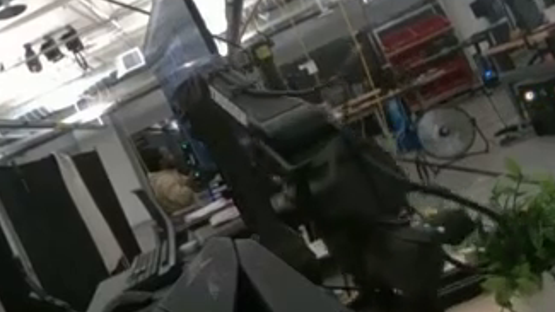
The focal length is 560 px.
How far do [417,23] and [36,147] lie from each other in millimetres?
3206

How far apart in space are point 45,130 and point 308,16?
2.328m

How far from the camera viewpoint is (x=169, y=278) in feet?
4.181

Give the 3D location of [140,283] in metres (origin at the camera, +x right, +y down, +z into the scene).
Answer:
(-0.315, 0.295, 1.244)

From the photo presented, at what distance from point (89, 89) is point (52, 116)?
38.8 cm

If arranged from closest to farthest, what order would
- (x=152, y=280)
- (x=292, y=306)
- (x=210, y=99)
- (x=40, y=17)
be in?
1. (x=292, y=306)
2. (x=210, y=99)
3. (x=152, y=280)
4. (x=40, y=17)

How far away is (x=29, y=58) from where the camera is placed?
421.8 cm

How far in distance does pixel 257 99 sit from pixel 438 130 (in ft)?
13.386

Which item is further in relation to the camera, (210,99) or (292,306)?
(210,99)

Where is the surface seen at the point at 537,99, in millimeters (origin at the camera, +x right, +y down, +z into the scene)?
(1845, -407, 4404)

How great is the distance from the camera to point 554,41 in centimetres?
440.1

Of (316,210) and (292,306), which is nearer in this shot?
(292,306)

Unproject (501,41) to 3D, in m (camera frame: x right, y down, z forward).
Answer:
(1.646, -0.860, 4.528)

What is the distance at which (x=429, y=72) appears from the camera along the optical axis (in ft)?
14.988

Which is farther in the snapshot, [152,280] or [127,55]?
[127,55]

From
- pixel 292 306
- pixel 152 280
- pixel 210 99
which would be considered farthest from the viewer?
pixel 152 280

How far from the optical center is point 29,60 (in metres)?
4.223

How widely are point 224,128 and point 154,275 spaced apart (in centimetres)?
62.7

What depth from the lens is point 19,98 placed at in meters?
4.290

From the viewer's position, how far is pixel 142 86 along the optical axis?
178.37 inches

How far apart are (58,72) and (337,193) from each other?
4.370 metres

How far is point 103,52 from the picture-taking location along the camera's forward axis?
14.673 ft

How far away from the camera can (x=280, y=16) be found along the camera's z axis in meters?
4.460
